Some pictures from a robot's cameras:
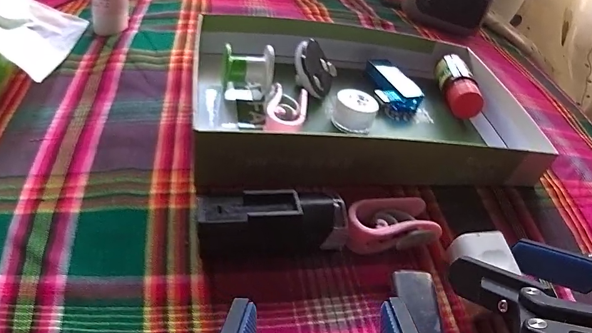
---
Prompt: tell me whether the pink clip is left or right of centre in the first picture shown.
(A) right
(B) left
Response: A

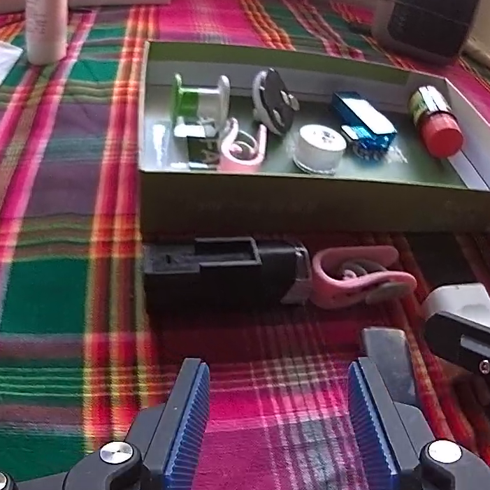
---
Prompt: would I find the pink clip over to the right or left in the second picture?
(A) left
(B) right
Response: B

